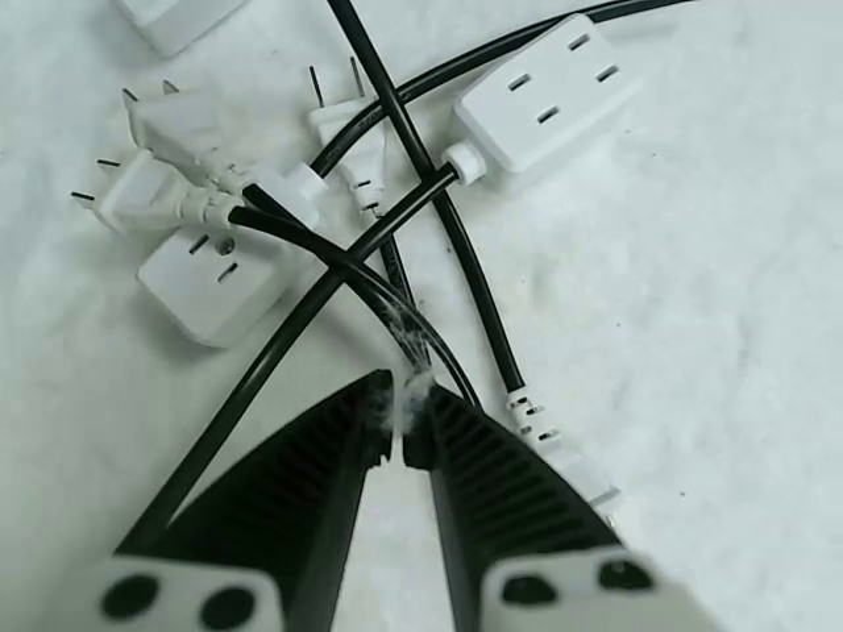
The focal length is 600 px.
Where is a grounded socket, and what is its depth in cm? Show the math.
Pixel: (212, 279)
Endpoints: (178, 232), (261, 316)
Size in the image = √((261 − 178)² + (316 − 232)²) = 118 px
Real size ≈ 3.3 cm
Distance = focal length × real size ÷ size in the image = 600 × 3.3 ÷ 118 = 16.8 cm
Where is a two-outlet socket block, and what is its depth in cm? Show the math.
Pixel: (547, 90)
Endpoints: (478, 143), (612, 48)
Size in the image = √((612 − 478)² + (143 − 48)²) = 164 px
Real size ≈ 4.7 cm
Distance = focal length × real size ÷ size in the image = 600 × 4.7 ÷ 164 = 17.2 cm
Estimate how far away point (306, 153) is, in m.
0.190
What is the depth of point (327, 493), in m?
0.096
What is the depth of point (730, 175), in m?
0.179
